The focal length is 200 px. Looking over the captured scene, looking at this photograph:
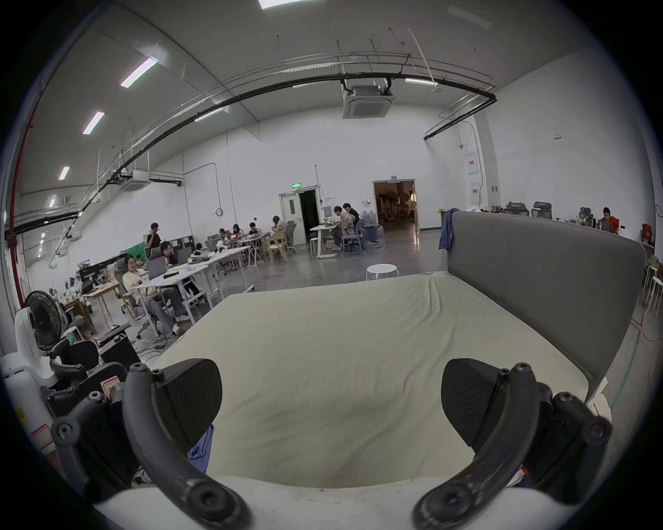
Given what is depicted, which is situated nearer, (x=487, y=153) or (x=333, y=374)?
(x=333, y=374)

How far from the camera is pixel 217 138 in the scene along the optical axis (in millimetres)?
6249

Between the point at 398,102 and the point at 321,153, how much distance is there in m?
3.825

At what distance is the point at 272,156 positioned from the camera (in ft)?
21.405

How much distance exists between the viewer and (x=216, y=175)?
6701 millimetres

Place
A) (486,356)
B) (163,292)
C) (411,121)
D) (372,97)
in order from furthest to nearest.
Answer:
(411,121), (372,97), (163,292), (486,356)

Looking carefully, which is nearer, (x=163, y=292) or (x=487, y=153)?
(x=163, y=292)

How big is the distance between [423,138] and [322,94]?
13.599 ft

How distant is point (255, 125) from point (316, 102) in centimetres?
241.4

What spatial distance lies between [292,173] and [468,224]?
6.845m

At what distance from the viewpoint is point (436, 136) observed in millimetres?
6041

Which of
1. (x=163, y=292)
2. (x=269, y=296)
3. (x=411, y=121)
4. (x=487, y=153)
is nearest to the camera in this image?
(x=269, y=296)

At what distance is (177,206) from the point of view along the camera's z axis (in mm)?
7023

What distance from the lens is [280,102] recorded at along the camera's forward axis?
16.603ft

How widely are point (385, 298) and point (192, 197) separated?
9.217 m

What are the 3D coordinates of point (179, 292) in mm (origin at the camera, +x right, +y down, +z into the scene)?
(-2161, 387, 2231)

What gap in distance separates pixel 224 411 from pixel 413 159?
8.258 m

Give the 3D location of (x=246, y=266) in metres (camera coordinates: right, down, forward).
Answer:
(-2.405, 0.037, 5.222)

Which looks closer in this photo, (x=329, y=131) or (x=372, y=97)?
(x=372, y=97)

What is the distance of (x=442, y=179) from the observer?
6.530 m

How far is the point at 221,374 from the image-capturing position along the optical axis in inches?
27.31

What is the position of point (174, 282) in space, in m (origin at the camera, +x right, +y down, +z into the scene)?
(-1.432, 0.157, 1.421)

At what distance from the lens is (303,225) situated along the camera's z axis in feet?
23.779
